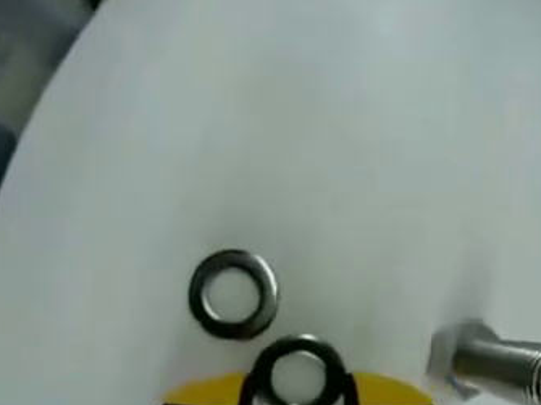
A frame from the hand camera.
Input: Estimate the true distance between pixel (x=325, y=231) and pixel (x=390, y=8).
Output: approx 5.5 inches
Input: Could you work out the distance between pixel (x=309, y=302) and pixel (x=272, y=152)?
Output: About 2.5 inches.
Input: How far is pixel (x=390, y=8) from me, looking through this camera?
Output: 6.6 inches or so.
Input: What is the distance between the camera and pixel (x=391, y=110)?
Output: Looks like 5.8 inches.
